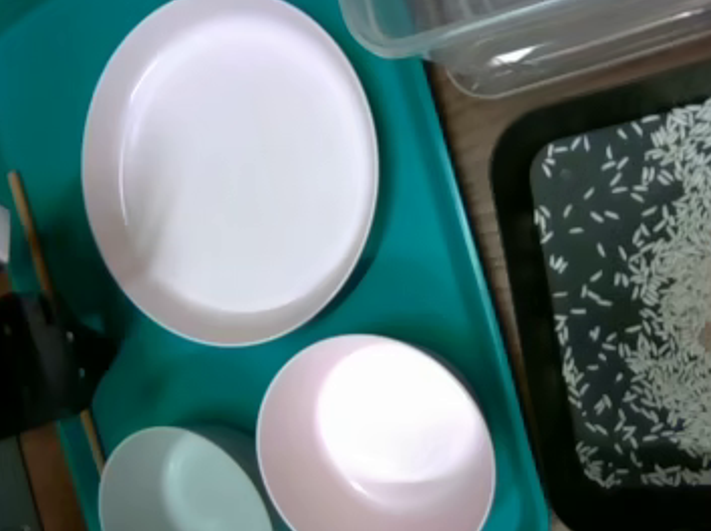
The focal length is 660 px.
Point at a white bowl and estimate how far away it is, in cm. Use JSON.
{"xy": [375, 447], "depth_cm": 35.1}
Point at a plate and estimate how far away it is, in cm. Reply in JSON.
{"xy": [232, 139], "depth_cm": 35.8}
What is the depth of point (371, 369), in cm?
34.2
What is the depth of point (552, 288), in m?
0.306
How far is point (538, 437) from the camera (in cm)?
31.5
